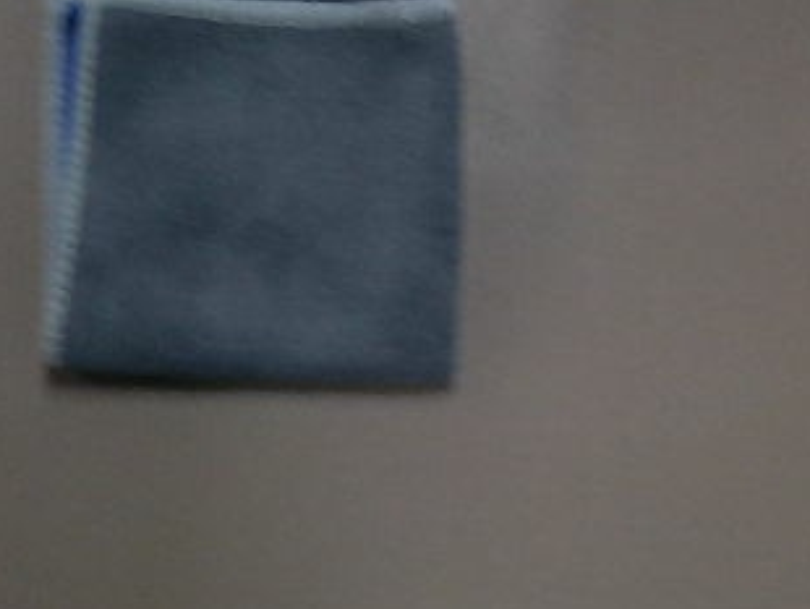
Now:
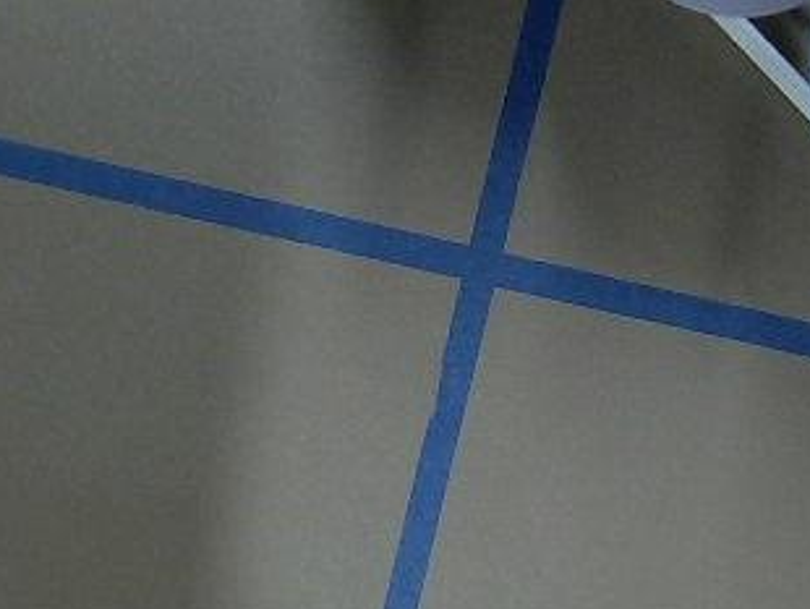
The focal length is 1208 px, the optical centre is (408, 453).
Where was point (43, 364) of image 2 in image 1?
out of view
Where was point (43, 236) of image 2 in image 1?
out of view
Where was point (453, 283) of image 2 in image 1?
out of view
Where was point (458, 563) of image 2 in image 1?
out of view
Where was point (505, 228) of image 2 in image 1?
out of view
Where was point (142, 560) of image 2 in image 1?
out of view
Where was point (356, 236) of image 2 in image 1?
out of view
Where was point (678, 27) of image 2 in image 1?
out of view
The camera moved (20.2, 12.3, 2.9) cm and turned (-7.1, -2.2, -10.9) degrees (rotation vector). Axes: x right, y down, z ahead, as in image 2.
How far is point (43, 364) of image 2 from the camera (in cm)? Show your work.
Match in image 1: out of view, so can't triangulate
Depth by eye: about 35.4 cm
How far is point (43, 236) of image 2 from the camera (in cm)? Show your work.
Match in image 1: out of view, so can't triangulate
Depth by eye: about 35.0 cm
